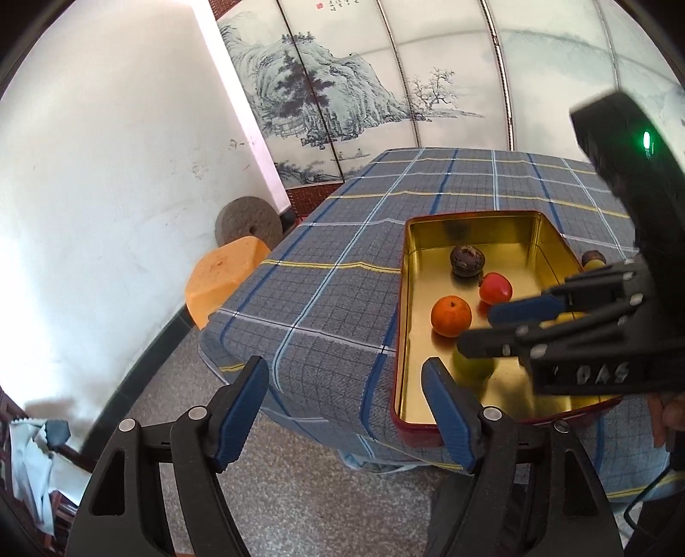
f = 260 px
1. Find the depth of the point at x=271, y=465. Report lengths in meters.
Approx. 0.72m
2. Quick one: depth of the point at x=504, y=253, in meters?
Approx. 0.27m
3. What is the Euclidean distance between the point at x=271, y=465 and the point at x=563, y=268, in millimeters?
Approx. 926mm
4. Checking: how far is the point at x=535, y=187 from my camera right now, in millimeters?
Approx. 371mm
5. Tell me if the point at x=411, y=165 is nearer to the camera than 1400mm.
Yes
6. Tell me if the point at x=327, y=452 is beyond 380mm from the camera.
Yes
